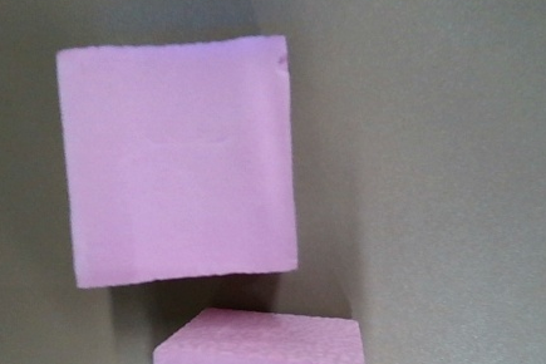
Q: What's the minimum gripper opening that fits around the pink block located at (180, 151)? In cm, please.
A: 5.9 centimeters
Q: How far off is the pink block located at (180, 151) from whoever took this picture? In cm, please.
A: 12.8 centimeters
